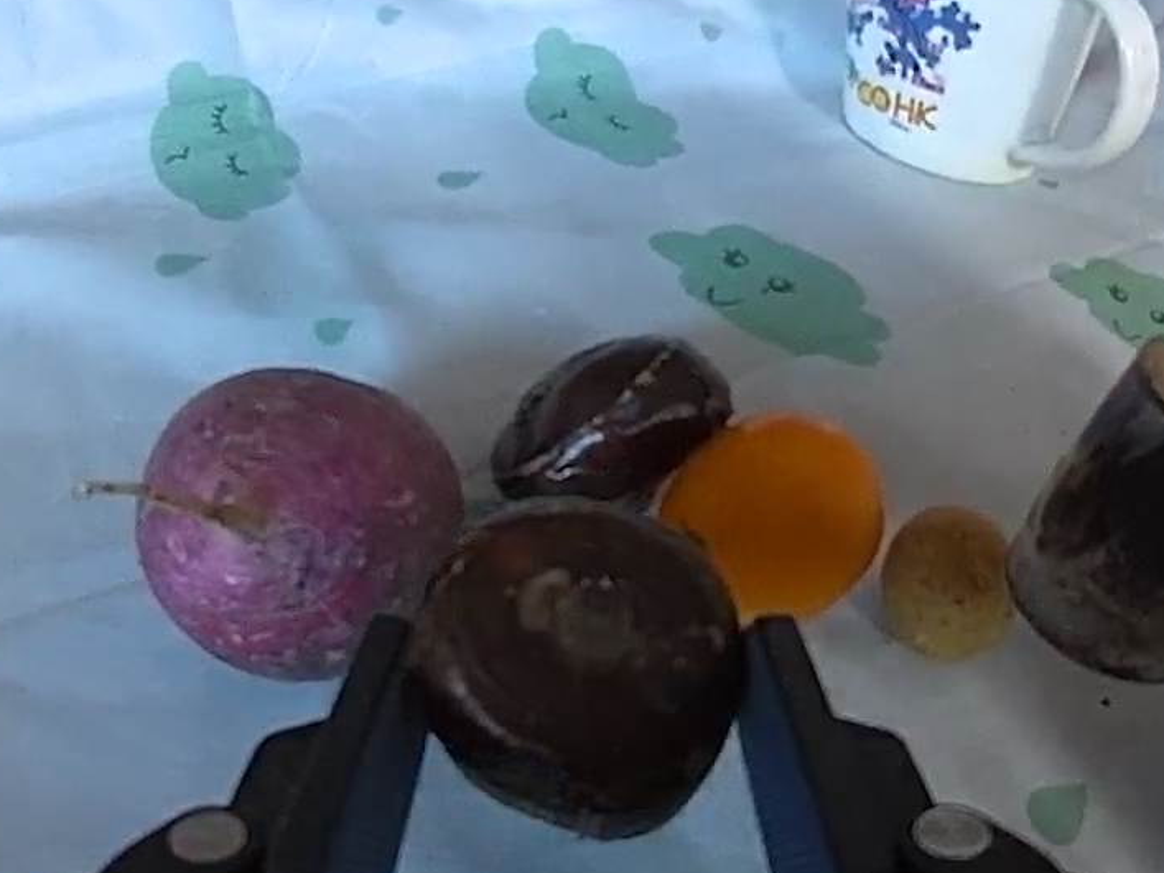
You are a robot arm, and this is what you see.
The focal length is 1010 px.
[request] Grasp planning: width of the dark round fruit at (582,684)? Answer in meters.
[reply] That'd be about 0.037 m.
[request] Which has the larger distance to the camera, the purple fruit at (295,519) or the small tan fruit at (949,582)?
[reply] The small tan fruit is the farther one.
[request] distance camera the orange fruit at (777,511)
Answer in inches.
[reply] Close to 6.2 in.
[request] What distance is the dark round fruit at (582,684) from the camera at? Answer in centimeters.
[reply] Maybe 10.3 cm.
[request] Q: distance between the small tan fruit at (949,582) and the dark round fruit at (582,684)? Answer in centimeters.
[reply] I get 8.5 cm.
